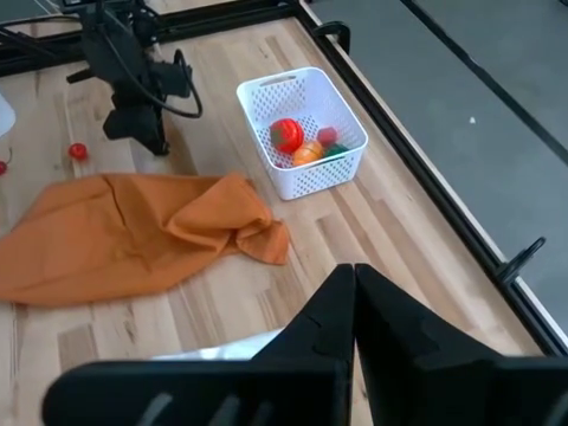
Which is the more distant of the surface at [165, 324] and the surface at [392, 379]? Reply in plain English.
Out of the surface at [165, 324] and the surface at [392, 379], the one further from the camera is the surface at [165, 324].
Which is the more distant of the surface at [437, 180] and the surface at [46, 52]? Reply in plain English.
Out of the surface at [437, 180] and the surface at [46, 52], the one further from the camera is the surface at [46, 52].
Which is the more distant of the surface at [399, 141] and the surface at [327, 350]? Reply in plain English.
Out of the surface at [399, 141] and the surface at [327, 350], the one further from the camera is the surface at [399, 141].
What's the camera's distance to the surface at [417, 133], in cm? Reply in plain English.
The estimated depth of the surface at [417, 133] from the camera is 182.5 centimeters.
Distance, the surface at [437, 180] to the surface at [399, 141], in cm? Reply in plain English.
A string stretched from the surface at [437, 180] to the surface at [399, 141] would measure 9.7 centimeters.
